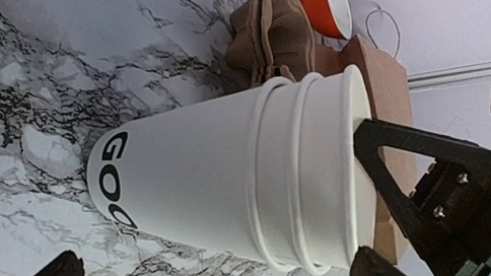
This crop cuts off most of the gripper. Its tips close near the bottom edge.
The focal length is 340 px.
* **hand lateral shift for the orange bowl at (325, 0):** 14.9 cm to the right.
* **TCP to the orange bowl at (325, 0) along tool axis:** 38.7 cm.
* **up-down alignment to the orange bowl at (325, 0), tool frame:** 1.9 cm up.
